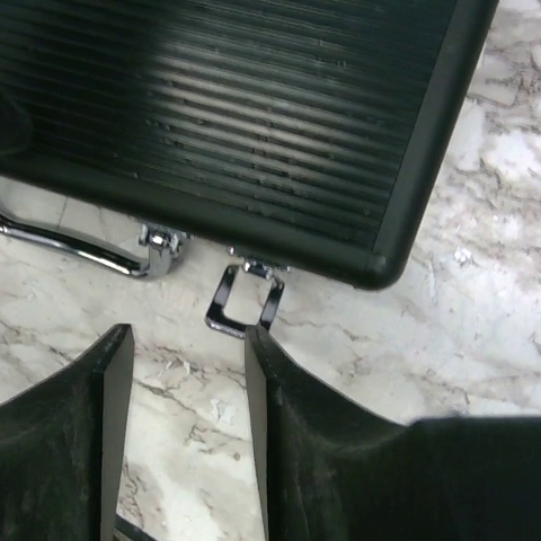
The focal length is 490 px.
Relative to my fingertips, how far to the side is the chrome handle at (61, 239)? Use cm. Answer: 7.1 centimeters to the left
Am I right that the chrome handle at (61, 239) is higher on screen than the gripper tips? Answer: yes
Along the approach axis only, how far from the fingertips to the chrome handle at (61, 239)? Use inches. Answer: 3.7 inches
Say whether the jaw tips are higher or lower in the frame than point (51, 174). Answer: lower
